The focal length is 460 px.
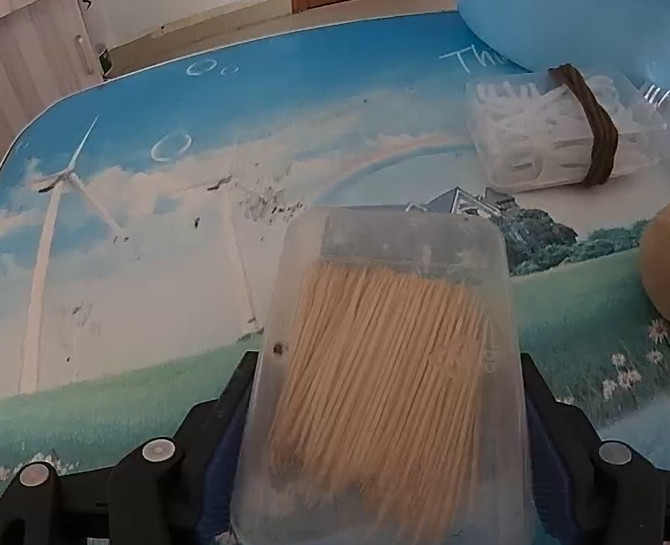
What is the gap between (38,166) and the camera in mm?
209

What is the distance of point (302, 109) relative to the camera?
211 mm

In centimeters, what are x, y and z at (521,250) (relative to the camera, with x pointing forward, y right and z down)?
(15.0, 6.5, -0.7)

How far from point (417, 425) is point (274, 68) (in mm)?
213

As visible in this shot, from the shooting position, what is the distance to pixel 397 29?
263mm

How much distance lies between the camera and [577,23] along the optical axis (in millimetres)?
165

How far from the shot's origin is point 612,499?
0.197 feet

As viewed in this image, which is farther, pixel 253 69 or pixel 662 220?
pixel 253 69

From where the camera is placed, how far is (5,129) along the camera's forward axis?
2.443 ft

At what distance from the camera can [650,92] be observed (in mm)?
163

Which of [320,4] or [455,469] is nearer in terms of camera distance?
[455,469]

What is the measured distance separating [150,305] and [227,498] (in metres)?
0.085

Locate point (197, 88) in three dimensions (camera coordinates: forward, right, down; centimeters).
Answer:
(23.5, -8.0, -10.2)

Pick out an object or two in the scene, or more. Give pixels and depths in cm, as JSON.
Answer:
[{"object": "counter", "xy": [145, 222], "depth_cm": 17.3}]

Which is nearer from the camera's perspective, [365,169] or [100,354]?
[100,354]

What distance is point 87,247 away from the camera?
168mm

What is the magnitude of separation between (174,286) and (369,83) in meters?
0.144

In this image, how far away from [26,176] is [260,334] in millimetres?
177
